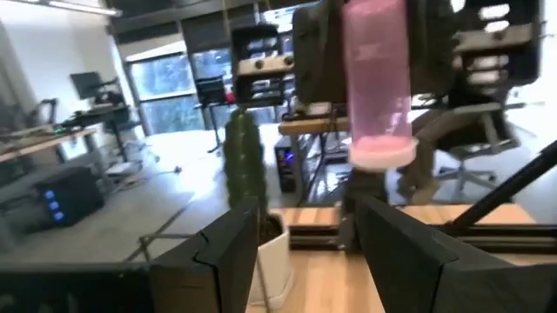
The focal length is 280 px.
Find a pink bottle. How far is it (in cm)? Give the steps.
Position in the image: (374, 17)
Edge pixels: (347, 86), (409, 83)
Size in the image = sqrt((409 - 347)^2 + (86 - 83)^2) = 62 px
Physical size ≈ 2.2 cm
Depth = focal length * physical size / size in the image = 280 * 2.2 / 62 = 9.9 cm
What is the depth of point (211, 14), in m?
4.297
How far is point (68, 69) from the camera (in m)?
4.078
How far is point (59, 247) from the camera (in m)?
2.566
